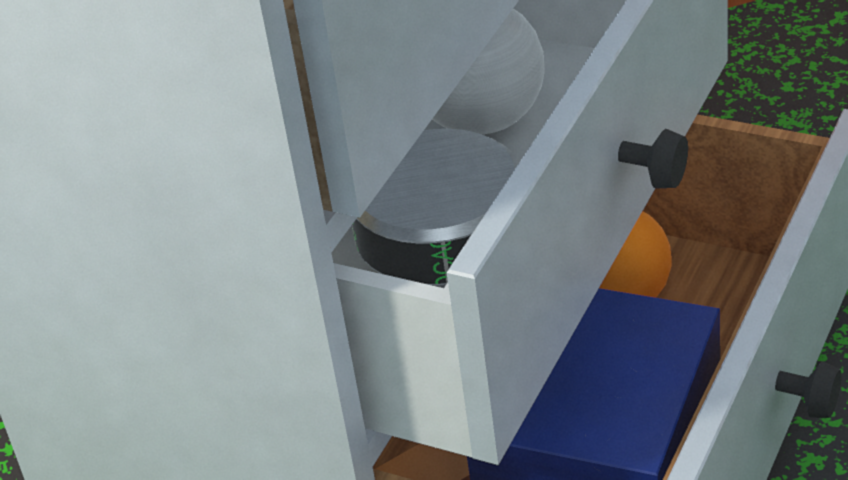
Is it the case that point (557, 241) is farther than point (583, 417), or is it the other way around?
point (583, 417)

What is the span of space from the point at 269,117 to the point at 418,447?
0.30m

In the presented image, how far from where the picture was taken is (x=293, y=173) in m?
0.68

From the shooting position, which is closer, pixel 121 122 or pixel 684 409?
pixel 121 122

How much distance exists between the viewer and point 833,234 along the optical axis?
0.94m

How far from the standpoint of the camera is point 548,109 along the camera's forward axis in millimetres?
956

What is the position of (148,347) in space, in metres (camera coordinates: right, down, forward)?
(-0.119, 0.047, 0.789)

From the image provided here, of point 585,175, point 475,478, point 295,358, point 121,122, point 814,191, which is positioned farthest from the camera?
point 814,191

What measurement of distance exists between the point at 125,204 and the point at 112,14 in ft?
0.32

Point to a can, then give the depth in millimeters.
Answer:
(432, 204), 850 millimeters

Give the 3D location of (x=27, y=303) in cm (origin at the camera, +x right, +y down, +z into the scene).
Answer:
(-17.6, 2.8, 80.8)

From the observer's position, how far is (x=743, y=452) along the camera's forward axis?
848mm

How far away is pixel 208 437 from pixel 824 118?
1.692 feet

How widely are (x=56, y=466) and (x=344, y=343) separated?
0.702 feet

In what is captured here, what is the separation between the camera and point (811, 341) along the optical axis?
945 millimetres

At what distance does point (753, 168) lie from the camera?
3.279 ft

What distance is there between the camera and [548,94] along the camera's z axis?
96.6 cm

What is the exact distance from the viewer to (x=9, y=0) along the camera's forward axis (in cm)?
68.4
